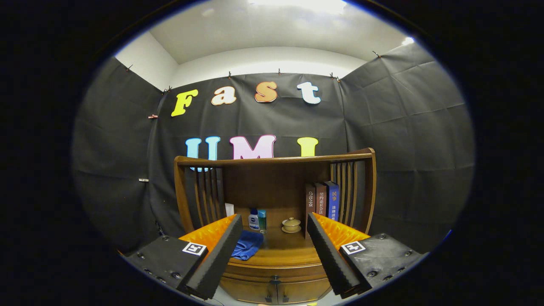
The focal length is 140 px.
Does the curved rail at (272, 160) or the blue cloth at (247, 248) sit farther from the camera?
The blue cloth.
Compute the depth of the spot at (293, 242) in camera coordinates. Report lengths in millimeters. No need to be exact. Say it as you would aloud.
Four hundred sixty-five millimetres.
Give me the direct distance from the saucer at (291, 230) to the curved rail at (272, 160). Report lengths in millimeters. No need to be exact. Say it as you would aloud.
Four hundred thirty-two millimetres.
